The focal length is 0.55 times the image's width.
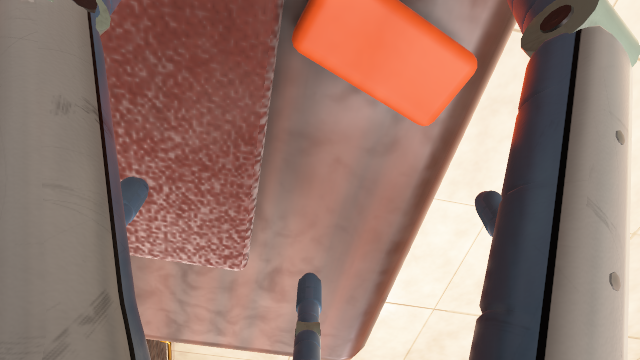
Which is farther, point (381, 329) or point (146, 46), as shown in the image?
point (381, 329)

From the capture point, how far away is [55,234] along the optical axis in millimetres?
41

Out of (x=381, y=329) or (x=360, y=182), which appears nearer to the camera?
(x=360, y=182)

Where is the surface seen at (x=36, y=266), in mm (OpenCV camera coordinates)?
(-30, 9, 38)

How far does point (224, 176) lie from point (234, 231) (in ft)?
0.164

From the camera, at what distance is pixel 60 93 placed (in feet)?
0.163

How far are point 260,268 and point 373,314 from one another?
0.131 metres

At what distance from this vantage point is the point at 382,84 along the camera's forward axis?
20.4 centimetres

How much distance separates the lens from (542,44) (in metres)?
0.063

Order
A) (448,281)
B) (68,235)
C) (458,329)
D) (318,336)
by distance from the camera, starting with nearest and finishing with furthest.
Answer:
(68,235) < (318,336) < (448,281) < (458,329)

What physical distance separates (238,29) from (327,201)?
143mm

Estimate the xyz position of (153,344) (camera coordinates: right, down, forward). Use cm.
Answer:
(-69.2, 68.3, 148.9)

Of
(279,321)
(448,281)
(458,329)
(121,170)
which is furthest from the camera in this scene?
(458,329)

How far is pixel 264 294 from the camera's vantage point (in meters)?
0.347

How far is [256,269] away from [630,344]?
91.91 inches

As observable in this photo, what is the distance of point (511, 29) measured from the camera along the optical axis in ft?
0.752

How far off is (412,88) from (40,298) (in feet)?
0.648

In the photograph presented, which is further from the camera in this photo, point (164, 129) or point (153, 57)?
point (164, 129)

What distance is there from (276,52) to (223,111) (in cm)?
4.8

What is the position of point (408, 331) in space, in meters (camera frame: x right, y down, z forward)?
(0.437, 0.747, 1.769)

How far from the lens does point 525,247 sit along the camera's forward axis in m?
0.044

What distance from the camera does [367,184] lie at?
0.909 ft

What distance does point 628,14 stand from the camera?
3.239 ft
